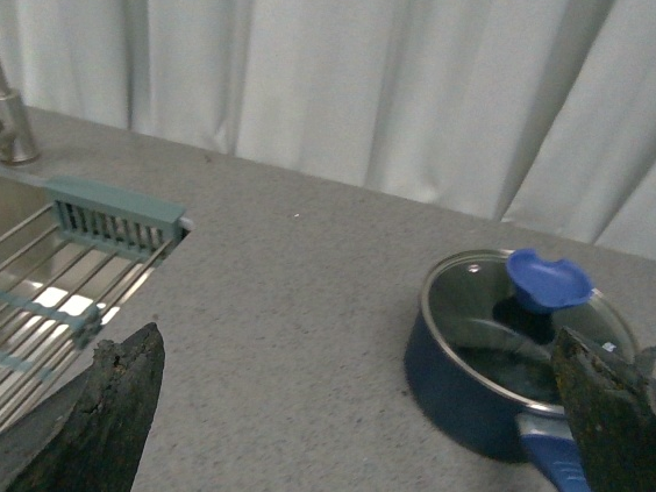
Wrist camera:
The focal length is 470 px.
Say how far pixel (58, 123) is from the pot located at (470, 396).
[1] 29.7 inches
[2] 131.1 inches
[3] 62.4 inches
1
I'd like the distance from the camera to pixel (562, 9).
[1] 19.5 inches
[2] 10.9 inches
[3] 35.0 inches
1
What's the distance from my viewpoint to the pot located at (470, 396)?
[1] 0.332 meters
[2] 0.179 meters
1
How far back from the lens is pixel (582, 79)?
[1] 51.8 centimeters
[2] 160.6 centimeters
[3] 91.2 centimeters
1
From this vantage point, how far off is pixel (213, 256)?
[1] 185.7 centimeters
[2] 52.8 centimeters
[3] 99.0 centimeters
2
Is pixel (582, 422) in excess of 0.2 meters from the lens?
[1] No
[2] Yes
1
